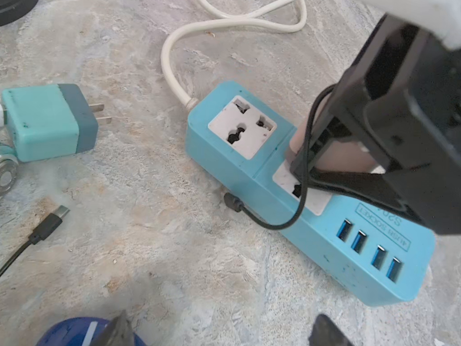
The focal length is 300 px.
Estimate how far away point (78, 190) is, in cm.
19.8
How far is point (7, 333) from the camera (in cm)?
15.2
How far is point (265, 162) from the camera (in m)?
0.195
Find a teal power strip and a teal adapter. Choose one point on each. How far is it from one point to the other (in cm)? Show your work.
Teal power strip: pixel (367, 246), depth ≈ 18.0 cm
Teal adapter: pixel (53, 126), depth ≈ 18.4 cm
Gap in the image plane ≈ 20.1 cm
Depth gap = 18.4 - 18.0 = 0.4 cm
Straight-line distance = sqrt(gap in the image plane^2 + depth gap^2) = sqrt(20.1^2 + 0.4^2) = 20.1 cm
